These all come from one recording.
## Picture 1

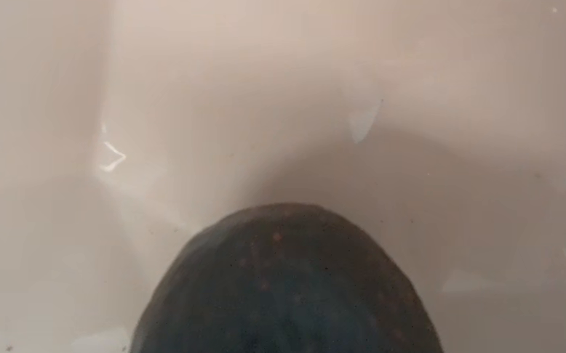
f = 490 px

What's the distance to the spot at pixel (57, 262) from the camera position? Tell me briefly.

Roughly 11.4 cm.

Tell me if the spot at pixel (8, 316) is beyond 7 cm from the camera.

Yes.

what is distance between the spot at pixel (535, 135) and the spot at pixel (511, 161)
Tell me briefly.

I get 0.7 cm.

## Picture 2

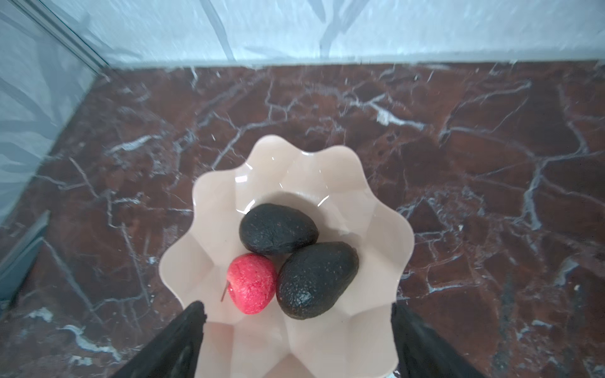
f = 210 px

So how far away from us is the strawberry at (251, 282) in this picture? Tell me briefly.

It's about 21.2 cm away.

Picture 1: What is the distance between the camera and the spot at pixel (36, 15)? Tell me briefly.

I'd estimate 8.4 cm.

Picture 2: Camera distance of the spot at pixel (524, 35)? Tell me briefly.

Roughly 30.9 cm.

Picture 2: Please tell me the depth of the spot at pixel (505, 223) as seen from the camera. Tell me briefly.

It's roughly 23.6 cm from the lens.

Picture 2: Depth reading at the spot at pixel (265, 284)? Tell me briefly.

Its depth is about 21.7 cm.

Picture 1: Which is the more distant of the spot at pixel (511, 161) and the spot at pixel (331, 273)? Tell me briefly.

I think the spot at pixel (511, 161).

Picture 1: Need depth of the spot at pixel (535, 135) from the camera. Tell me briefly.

9.7 cm.

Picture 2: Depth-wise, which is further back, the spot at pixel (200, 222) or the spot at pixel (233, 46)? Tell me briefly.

The farther one is the spot at pixel (233, 46).

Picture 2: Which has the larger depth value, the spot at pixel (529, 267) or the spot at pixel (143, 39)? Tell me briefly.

The spot at pixel (143, 39), by depth.

